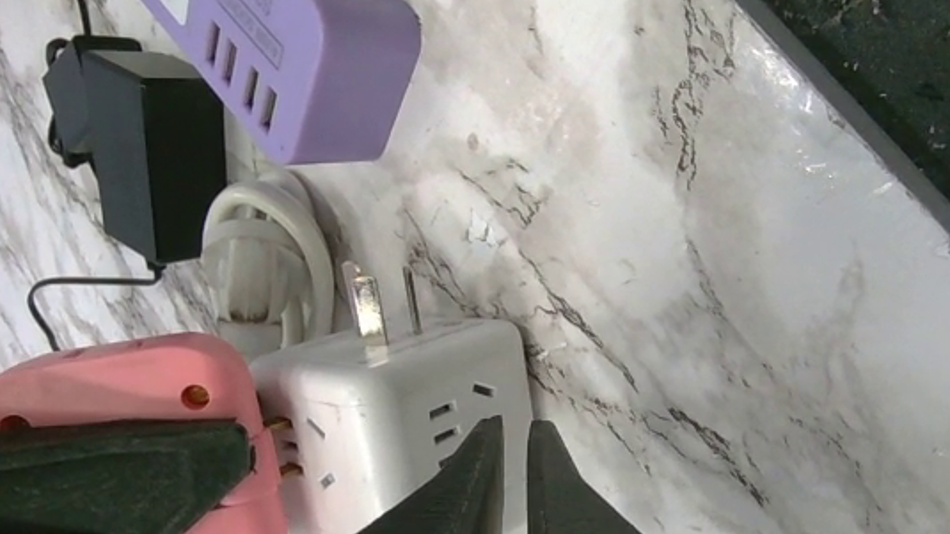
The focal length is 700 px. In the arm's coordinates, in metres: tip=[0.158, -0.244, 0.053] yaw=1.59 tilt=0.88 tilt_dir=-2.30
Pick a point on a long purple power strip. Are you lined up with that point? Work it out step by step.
Long purple power strip: at (269, 13)
Going straight down, the gripper lands at: (623, 387)
Gap right in the picture: about -0.088 m
Gap up in the picture: about 0.092 m
Picture right, in the arm's axes = (cos(yaw), sin(yaw)) = (cos(1.59), sin(1.59)) = (-0.019, 1.000)
Picture up, in the arm's axes = (-sin(yaw), cos(yaw)) = (-1.000, -0.019)
Move = gap right * picture right + gap up * picture up = -0.088 * (-0.019, 1.000) + 0.092 * (-1.000, -0.019) = (-0.090, -0.090) m
New position = tip + move = (0.158, -0.244) + (-0.090, -0.090) = (0.068, -0.334) m
Length of the move = sqrt((-0.090)^2 + (-0.090)^2) = 0.127 m
Lined up (within 0.02 m)? 0.127 >= 0.02, so no
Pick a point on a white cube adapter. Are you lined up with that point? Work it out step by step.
White cube adapter: at (402, 421)
Going straight down, the gripper lands at: (623, 387)
Gap right in the picture: about -0.024 m
Gap up in the picture: about 0.000 m
Picture right, in the arm's axes = (cos(yaw), sin(yaw)) = (cos(1.59), sin(1.59)) = (-0.019, 1.000)
Picture up, in the arm's axes = (-sin(yaw), cos(yaw)) = (-1.000, -0.019)
Move = gap right * picture right + gap up * picture up = -0.024 * (-0.019, 1.000) + 0.000 * (-1.000, -0.019) = (0.000, -0.024) m
New position = tip + move = (0.158, -0.244) + (0.000, -0.024) = (0.158, -0.268) m
Length of the move = sqrt(0.000^2 + (-0.024)^2) = 0.024 m
Lined up (within 0.02 m)? 0.024 >= 0.02, so no
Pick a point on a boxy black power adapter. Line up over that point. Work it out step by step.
Boxy black power adapter: at (144, 146)
Going straight down, the gripper lands at: (623, 387)
Gap right in the picture: about -0.185 m
Gap up in the picture: about 0.057 m
Picture right, in the arm's axes = (cos(yaw), sin(yaw)) = (cos(1.59), sin(1.59)) = (-0.019, 1.000)
Picture up, in the arm's axes = (-sin(yaw), cos(yaw)) = (-1.000, -0.019)
Move = gap right * picture right + gap up * picture up = -0.185 * (-0.019, 1.000) + 0.057 * (-1.000, -0.019) = (-0.053, -0.186) m
New position = tip + move = (0.158, -0.244) + (-0.053, -0.186) = (0.105, -0.430) m
Length of the move = sqrt((-0.053)^2 + (-0.186)^2) = 0.193 m
Already lined up (within 0.02 m)? 0.193 >= 0.02, so no
